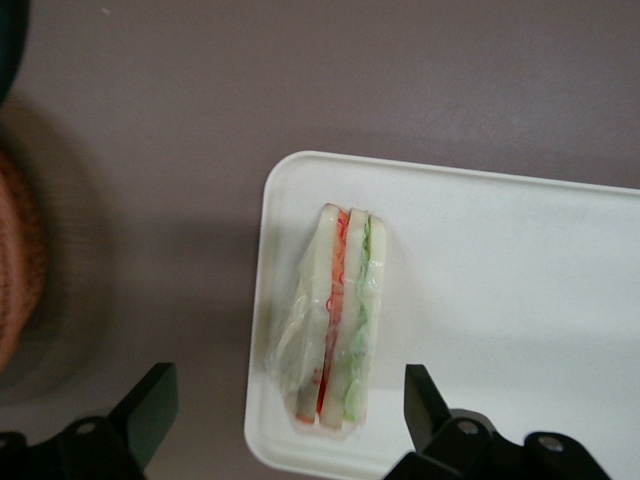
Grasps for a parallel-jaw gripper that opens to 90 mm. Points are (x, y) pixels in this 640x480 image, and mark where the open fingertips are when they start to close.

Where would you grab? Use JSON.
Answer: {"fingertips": [[280, 312], [400, 348]]}

